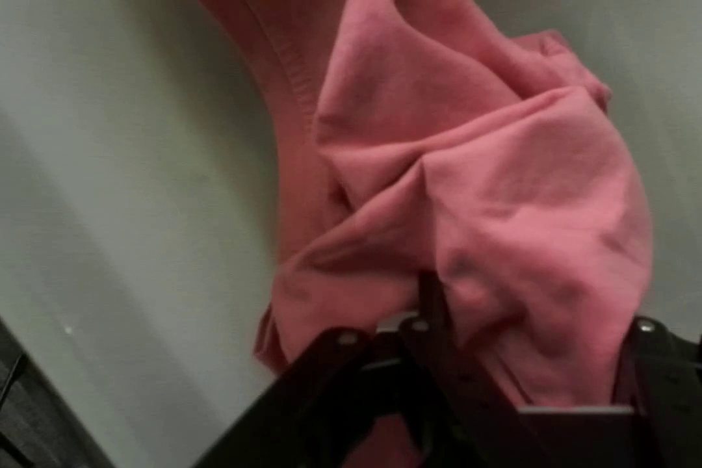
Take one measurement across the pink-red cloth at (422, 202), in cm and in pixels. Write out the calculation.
True span ≈ 11.6 cm
Opposite edges: (280, 202), (645, 202)
Span in pixels = 645 − 280 = 365 px
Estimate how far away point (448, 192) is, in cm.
13.6
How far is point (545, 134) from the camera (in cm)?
13.2
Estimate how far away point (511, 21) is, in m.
0.17
